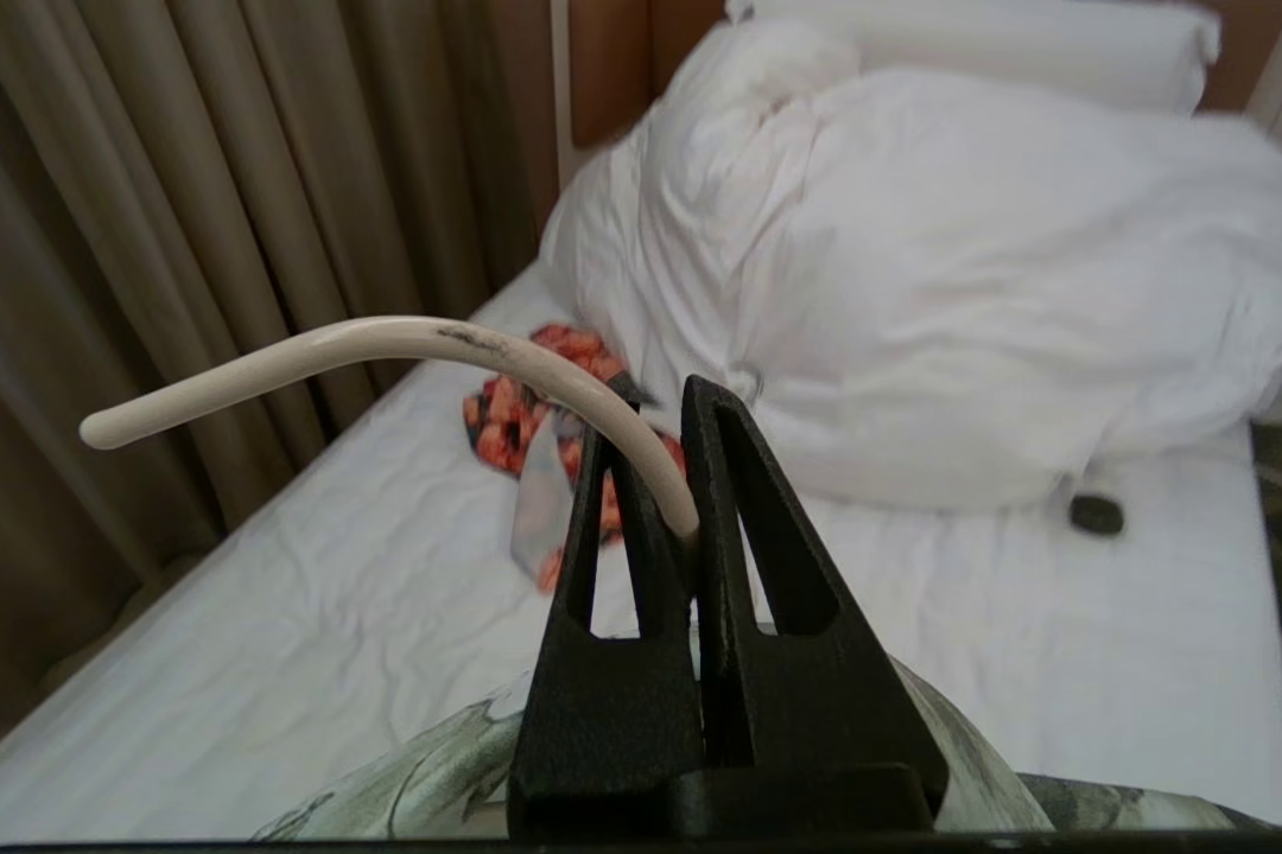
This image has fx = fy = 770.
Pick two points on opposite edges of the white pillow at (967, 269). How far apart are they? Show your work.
Actual size ~ 57.0 cm
Edges: (915, 505), (1008, 85)
Size in the image = sqrt((1008 - 915)**2 + (505 - 85)**2) = 430 px
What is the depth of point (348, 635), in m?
0.897
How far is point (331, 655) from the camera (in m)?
0.875
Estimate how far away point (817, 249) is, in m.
0.939
